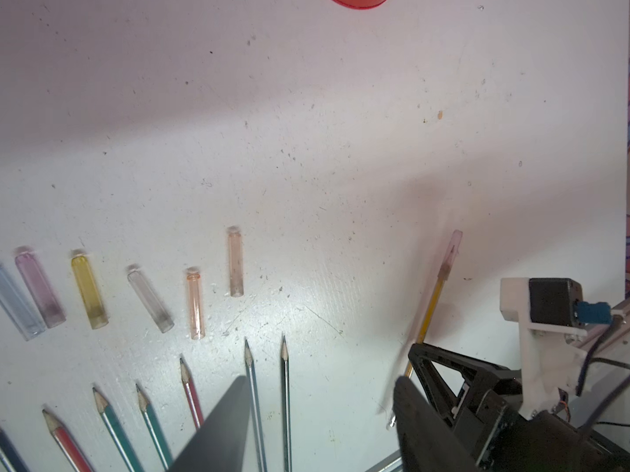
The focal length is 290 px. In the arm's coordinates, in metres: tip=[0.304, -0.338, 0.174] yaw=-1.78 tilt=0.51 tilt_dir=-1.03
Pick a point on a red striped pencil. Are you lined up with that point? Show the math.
Red striped pencil: pixel (60, 434)
Where the gripper would land: (247, 270)
Offset right in the image ≈ -0.132 m
Offset up in the image ≈ -0.099 m
Image right, in the arm's axes = (cos(yaw), sin(yaw)) = (cos(-1.78), sin(-1.78)) = (-0.208, -0.978)
Image up, in the arm's axes = (-sin(yaw), cos(yaw)) = (0.978, -0.208)
Move = offset right * image right + offset up * image up = -0.132 * (-0.208, -0.978) + (-0.099) * (0.978, -0.208) = (-0.069, 0.150) m
Target = tip + move = (0.304, -0.338) + (-0.069, 0.150) = (0.235, -0.188) m
Distance to move = sqrt((-0.069)^2 + 0.150^2) = 0.165 m
Lined up (within 0.02 m)? 0.165 >= 0.02, so no
